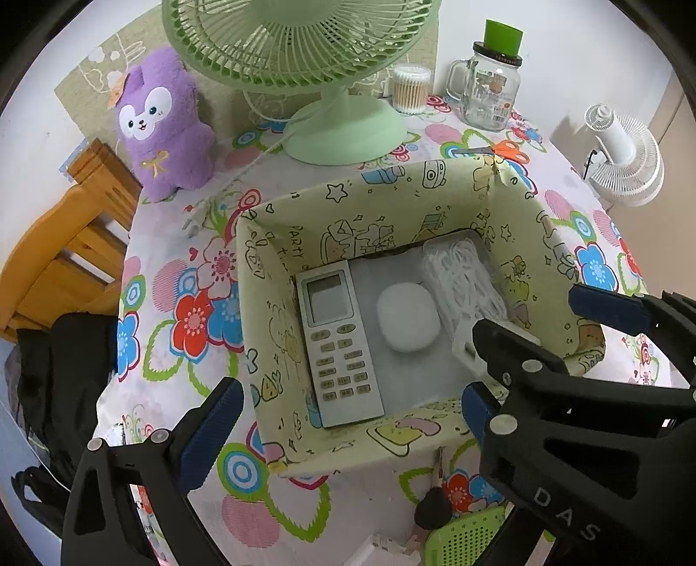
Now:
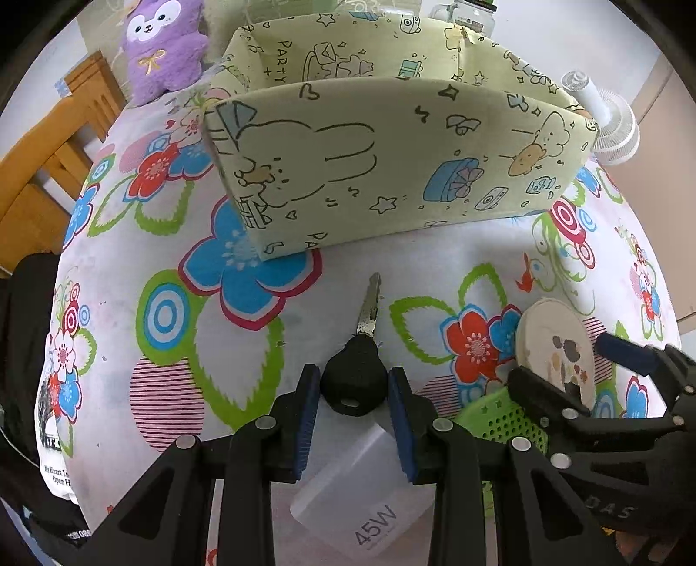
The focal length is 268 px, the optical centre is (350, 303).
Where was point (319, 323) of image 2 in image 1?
[352, 487]
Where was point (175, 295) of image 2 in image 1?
[247, 460]
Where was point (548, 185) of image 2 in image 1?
hidden
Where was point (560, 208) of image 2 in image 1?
hidden
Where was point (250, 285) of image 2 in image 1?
hidden
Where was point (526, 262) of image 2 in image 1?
hidden
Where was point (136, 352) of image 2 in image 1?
[223, 491]
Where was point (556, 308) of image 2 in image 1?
hidden
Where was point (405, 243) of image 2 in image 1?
hidden
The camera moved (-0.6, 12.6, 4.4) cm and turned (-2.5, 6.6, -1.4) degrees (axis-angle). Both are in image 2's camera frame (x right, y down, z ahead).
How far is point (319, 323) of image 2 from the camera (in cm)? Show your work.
Match in image 1: (352, 487)
Lens distortion: too large to triangulate
Depth ≈ 13.4 cm
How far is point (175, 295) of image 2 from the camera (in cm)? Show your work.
Match in image 1: (247, 460)
Lens distortion: too large to triangulate
Depth ≈ 13.5 cm
